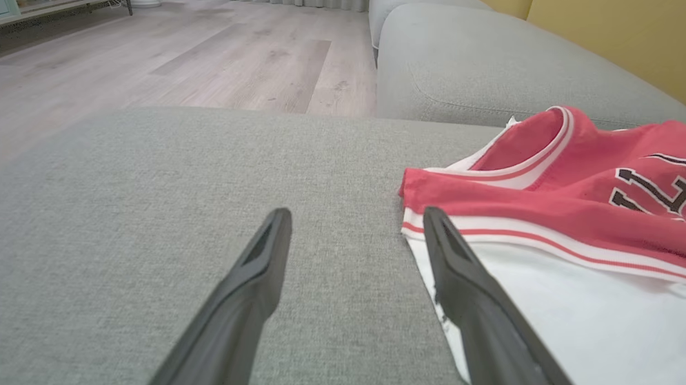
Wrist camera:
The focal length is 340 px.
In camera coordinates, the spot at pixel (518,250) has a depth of 185 mm.
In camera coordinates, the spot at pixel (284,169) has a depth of 259 mm.
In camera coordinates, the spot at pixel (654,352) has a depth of 141 mm.
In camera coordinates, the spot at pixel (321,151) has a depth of 284 mm.
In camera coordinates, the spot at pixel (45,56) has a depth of 1571 mm.
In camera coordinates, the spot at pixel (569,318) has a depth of 156 mm.
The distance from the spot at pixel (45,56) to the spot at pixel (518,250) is 2150 mm.
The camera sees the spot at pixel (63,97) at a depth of 1219 mm.
